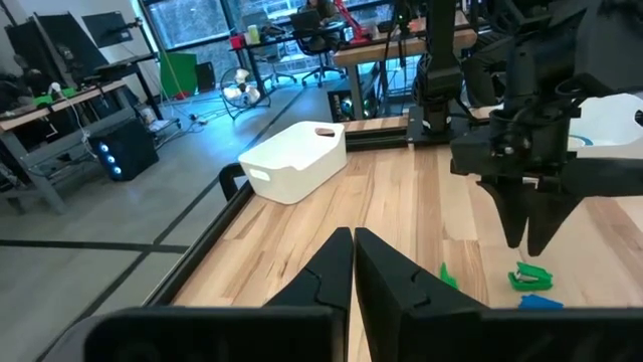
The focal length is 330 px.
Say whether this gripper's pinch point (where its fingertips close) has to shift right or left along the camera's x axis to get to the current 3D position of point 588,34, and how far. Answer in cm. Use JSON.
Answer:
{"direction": "right", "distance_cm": 17.2}

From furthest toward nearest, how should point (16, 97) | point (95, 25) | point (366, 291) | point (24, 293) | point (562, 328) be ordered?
point (95, 25)
point (16, 97)
point (24, 293)
point (366, 291)
point (562, 328)

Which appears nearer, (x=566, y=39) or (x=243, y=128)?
(x=566, y=39)

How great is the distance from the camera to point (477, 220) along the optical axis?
18.06 inches

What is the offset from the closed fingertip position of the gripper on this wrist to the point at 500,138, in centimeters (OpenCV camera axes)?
(14.5, -5.9, 17.4)

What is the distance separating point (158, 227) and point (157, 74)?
3329 millimetres

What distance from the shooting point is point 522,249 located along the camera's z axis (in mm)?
398

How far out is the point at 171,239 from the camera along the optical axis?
214.8cm

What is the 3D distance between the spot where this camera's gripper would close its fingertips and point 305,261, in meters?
0.365

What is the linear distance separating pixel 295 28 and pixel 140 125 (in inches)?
80.72

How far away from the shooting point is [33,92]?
10.280ft

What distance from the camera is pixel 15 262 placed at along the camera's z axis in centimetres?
229.0

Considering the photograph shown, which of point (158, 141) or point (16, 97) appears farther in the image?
point (158, 141)

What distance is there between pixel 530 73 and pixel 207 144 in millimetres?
3718

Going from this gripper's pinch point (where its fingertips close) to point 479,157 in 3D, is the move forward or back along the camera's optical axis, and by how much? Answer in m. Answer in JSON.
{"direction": "forward", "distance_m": 0.189}

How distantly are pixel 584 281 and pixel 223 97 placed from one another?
4.618 meters

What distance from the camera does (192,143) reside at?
3773 mm

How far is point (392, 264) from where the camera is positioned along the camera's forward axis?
7.7cm

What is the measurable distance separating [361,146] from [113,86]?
3.585 m

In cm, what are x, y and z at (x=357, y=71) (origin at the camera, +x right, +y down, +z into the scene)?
(20.7, -69.3, 201.2)

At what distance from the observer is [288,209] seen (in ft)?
1.933

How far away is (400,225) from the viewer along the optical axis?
48.6 cm

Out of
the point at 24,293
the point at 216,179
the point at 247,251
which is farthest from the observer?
the point at 216,179

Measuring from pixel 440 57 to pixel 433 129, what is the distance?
5.84 inches

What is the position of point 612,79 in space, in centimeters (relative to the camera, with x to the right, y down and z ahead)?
(19.8, -7.1, 22.1)

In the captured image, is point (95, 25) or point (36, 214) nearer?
point (36, 214)

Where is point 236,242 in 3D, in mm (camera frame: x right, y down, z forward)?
(-143, 96, 534)
